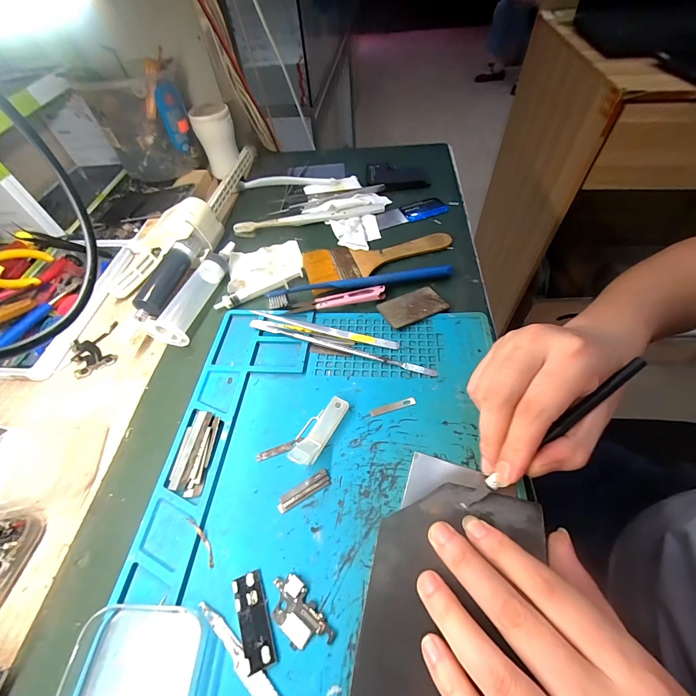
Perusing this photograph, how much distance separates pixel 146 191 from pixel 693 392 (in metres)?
1.348

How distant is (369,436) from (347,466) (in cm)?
2.7

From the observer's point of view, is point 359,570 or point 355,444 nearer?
point 359,570

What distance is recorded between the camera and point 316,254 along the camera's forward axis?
0.353 meters

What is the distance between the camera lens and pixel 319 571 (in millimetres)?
193

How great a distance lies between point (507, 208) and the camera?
949mm

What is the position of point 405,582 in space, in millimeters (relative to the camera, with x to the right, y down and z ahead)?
(33, 134, 185)

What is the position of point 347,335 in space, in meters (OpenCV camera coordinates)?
(-0.001, -0.011, 0.287)

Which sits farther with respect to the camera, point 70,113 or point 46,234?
point 70,113

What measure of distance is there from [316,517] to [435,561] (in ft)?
0.249

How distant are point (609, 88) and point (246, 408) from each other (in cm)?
75.7

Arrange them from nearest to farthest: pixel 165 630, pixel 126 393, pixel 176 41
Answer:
pixel 165 630 → pixel 126 393 → pixel 176 41

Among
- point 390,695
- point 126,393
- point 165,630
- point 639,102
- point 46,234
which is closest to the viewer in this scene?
point 390,695

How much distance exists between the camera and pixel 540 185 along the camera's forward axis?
0.875m

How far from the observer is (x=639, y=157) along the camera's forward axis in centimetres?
57.0

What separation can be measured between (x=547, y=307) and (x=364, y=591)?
3.366 feet

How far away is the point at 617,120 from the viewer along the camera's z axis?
1.691 feet

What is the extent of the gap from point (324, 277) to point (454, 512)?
23.7 centimetres

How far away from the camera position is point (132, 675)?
0.552 feet

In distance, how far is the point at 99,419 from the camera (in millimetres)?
267

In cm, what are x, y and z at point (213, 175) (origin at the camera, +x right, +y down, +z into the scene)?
(-20.4, -26.3, 49.0)

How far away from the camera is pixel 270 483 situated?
0.224 meters
